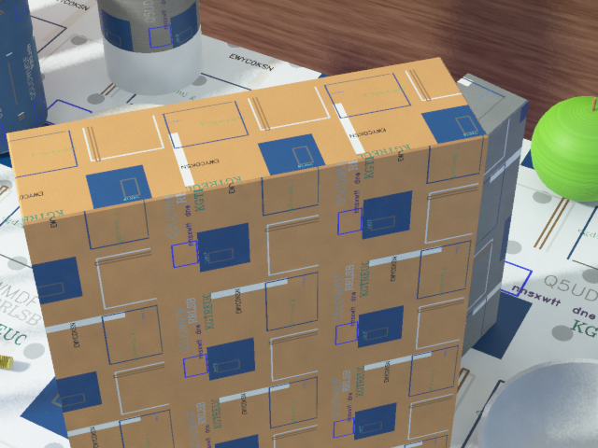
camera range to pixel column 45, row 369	30.9 inches
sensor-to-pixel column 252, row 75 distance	39.3 inches
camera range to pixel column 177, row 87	38.7 inches
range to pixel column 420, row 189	20.0 inches
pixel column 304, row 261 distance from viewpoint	20.4 inches
